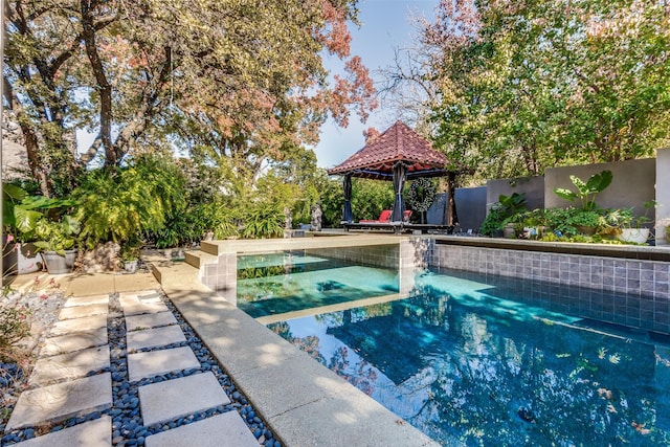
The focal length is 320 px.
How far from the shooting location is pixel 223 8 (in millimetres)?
5094

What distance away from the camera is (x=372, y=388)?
274 cm

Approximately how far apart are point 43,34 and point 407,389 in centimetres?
1079

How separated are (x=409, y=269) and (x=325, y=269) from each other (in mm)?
2316

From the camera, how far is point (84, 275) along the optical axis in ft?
18.7

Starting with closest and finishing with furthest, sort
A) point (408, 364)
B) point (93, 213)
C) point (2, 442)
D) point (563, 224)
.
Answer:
point (2, 442)
point (408, 364)
point (93, 213)
point (563, 224)

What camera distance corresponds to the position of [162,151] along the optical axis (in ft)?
31.5

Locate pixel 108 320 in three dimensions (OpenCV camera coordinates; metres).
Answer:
(-2.50, 1.07, 3.51)

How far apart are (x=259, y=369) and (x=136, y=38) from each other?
6.03 m

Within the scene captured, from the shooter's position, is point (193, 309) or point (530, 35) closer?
point (193, 309)

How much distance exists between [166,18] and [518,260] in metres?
8.04

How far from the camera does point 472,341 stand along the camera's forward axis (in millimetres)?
3828

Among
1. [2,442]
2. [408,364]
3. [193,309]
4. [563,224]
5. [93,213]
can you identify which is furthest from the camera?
[563,224]

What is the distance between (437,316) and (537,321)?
1.35 meters

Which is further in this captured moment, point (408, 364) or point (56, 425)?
point (408, 364)

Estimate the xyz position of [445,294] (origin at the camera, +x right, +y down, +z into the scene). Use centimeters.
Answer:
(209, 135, 602)

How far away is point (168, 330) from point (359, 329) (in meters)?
2.33

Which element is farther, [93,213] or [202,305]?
[93,213]

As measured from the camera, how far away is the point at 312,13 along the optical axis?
6.61 m

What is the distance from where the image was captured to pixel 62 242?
5.75m

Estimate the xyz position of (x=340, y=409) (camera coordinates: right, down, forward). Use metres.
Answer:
(0.03, 1.09, 1.87)

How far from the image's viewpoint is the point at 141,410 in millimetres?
1938

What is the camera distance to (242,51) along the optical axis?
5.29 meters
